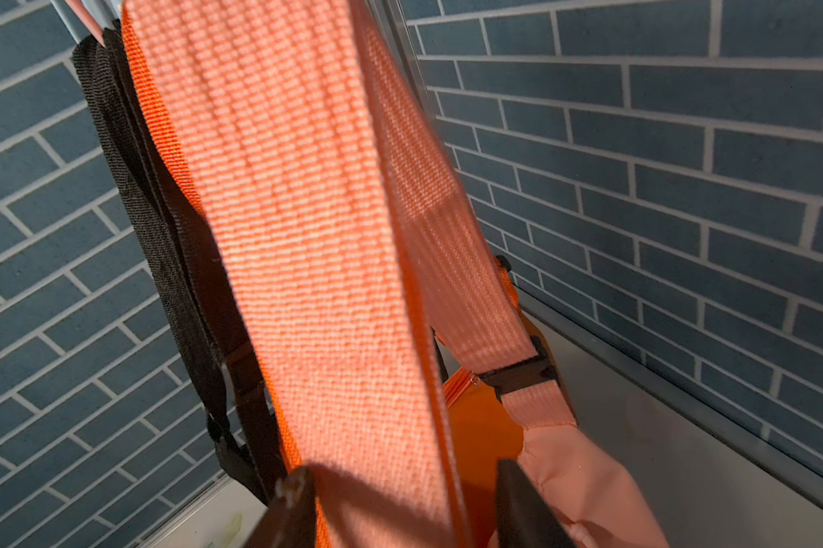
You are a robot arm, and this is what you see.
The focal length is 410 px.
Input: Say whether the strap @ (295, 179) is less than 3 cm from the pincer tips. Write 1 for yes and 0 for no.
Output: 0
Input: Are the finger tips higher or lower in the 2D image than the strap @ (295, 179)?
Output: lower
